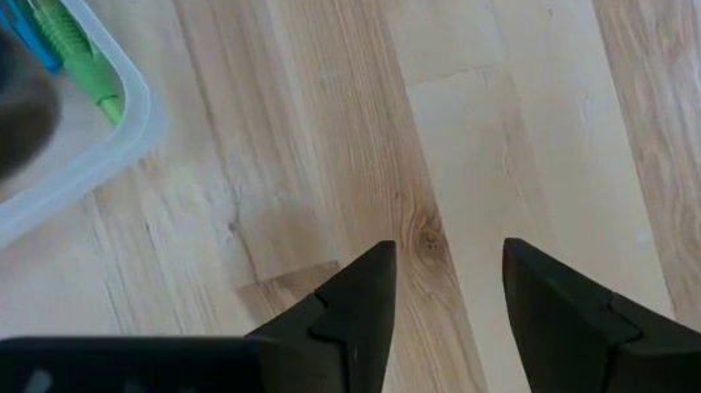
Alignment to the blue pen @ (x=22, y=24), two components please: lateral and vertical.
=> 5.7 inches left and 2.3 inches up, roughly.
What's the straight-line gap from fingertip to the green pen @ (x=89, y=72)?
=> Around 5.6 inches to the green pen @ (x=89, y=72).
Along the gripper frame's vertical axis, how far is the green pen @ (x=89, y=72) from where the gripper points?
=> It's 1.7 inches up in the gripper's frame.
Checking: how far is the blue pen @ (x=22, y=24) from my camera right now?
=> I'd estimate 5.7 inches.
